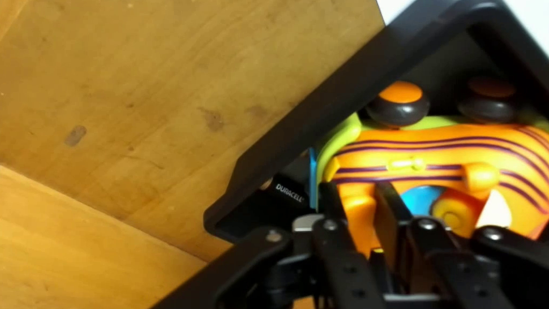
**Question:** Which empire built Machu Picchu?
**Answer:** The Inca Empire

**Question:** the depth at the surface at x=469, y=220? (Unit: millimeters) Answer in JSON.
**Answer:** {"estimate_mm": 161}

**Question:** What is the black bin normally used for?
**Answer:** Holding and storing things

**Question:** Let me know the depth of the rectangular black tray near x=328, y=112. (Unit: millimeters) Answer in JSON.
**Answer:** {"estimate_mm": 160}

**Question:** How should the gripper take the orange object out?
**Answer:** Grip it gently and lift it clear of the sides

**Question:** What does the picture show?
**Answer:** A robot gripper is over a black bin on a wooden surface, with a bright orange striped toy and a Duracell-labelled item inside.

